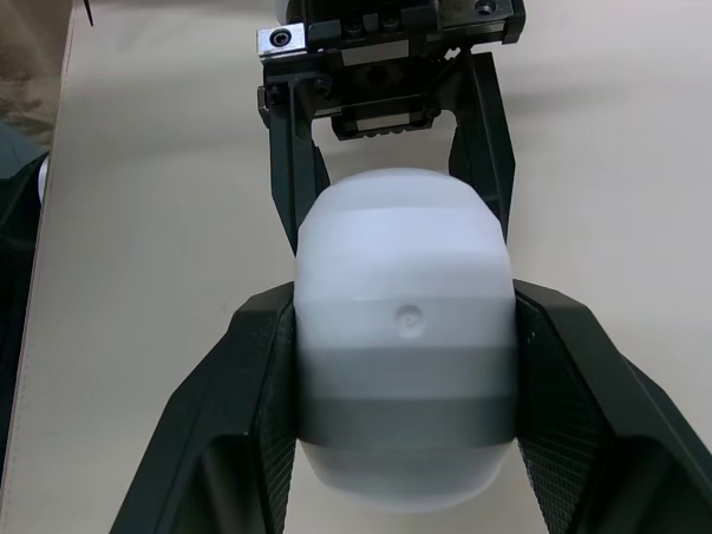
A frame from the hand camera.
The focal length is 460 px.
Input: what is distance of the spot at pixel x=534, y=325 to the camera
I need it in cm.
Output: Its depth is about 7.6 centimetres.
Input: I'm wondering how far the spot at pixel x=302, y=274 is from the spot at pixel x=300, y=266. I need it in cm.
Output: Roughly 0.2 centimetres.
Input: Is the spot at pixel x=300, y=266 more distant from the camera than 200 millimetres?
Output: No.
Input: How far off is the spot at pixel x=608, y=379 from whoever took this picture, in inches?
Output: Approximately 2.4 inches.
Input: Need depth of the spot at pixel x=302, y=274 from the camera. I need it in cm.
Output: Around 8.4 centimetres.
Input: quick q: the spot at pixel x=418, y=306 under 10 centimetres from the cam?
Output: Yes.
